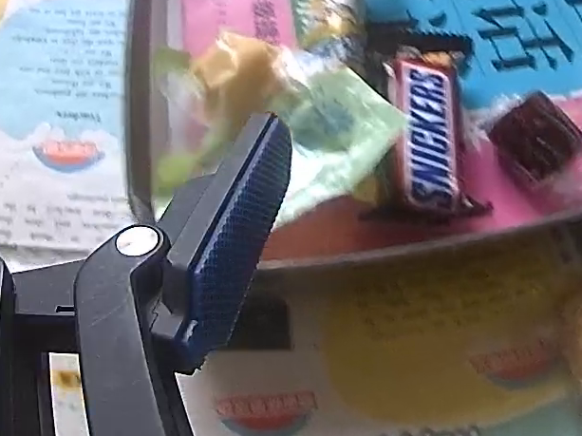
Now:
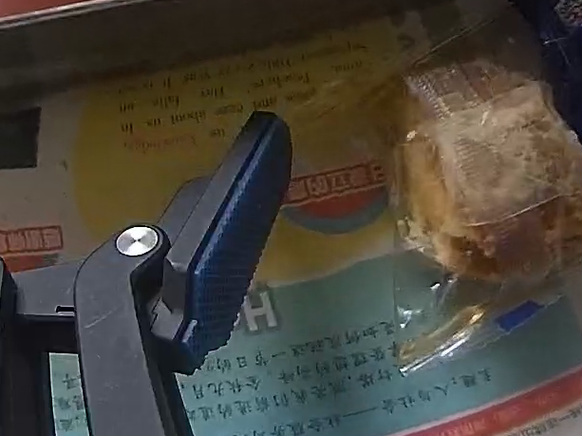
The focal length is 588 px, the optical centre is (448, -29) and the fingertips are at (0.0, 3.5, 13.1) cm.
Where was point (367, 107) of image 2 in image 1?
[548, 306]
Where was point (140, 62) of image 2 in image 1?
[376, 272]
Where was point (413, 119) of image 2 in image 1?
out of view
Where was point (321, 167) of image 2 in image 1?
[512, 345]
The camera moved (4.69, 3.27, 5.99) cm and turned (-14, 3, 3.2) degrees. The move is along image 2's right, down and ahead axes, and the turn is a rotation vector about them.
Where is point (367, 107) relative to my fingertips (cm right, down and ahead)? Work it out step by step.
Same point in image 1: (548, 306)
Lens distortion: too large to triangulate
Depth ≈ 13.9 cm
Right of the camera = (x - centre x) · depth / focal length = (367 - 448) · 13.9 / 588 = -1.9 cm
Down from the camera = (y - centre y) · depth / focal length = (107 - (-29)) · 13.9 / 588 = 3.2 cm
Offset = (right, down, depth) - fingertips = (-1.9, 3.2, 13.9) - (0.0, 3.5, 13.1) = (-1.9, -0.3, 0.8) cm
Between the fingers? maybe
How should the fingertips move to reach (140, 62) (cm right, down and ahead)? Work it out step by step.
Same point in image 1: (376, 272)
Lens distortion: too large to triangulate
Depth ≈ 12.0 cm
Right of the camera ≈ -7.1 cm
Down from the camera ≈ 2.1 cm
Offset = (right, down, depth) - fingertips = (-7.1, 2.1, 12.0) - (0.0, 3.5, 13.1) = (-7.1, -1.4, -1.1) cm
Between the fingers? no
